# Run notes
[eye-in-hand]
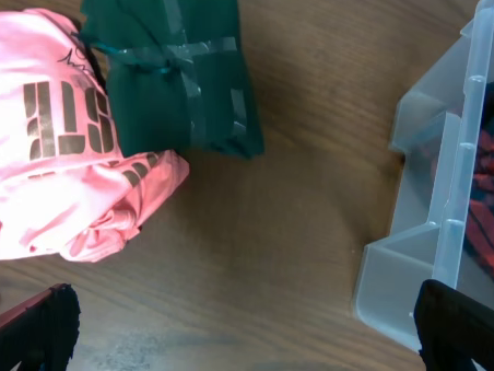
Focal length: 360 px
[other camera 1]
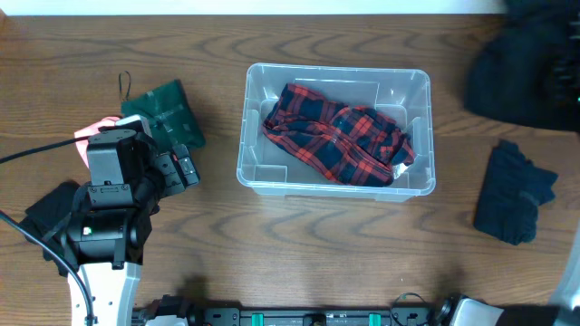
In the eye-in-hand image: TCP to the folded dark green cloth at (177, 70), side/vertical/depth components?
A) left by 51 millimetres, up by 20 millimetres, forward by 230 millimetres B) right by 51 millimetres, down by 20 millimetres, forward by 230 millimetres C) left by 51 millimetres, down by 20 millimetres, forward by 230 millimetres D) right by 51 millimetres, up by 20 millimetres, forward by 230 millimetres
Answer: A) left by 51 millimetres, up by 20 millimetres, forward by 230 millimetres
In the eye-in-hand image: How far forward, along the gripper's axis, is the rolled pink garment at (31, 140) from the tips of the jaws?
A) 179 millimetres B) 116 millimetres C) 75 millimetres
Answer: A) 179 millimetres
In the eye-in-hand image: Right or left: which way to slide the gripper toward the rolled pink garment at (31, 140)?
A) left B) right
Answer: A) left
